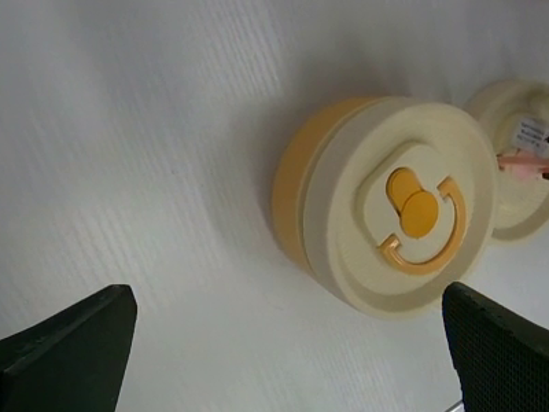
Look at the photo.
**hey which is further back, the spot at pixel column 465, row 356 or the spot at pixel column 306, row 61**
The spot at pixel column 306, row 61.

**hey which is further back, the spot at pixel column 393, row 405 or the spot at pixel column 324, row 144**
The spot at pixel column 393, row 405.

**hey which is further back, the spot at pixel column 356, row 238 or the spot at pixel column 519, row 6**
The spot at pixel column 519, row 6.

